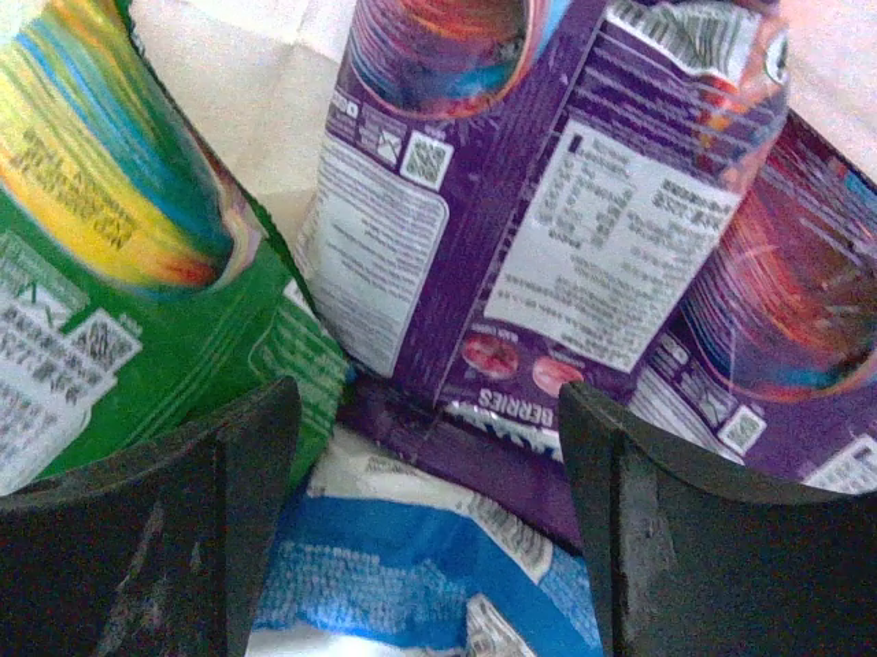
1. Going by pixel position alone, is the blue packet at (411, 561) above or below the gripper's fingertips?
Below.
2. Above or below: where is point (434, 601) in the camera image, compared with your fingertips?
Below.
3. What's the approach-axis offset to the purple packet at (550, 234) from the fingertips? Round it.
Roughly 3 cm.
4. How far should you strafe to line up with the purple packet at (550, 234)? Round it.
Right 3 cm.
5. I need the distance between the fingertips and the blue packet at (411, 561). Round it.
Roughly 5 cm.
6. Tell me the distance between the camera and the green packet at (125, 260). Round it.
Roughly 11 cm.
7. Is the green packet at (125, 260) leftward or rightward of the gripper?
Left.
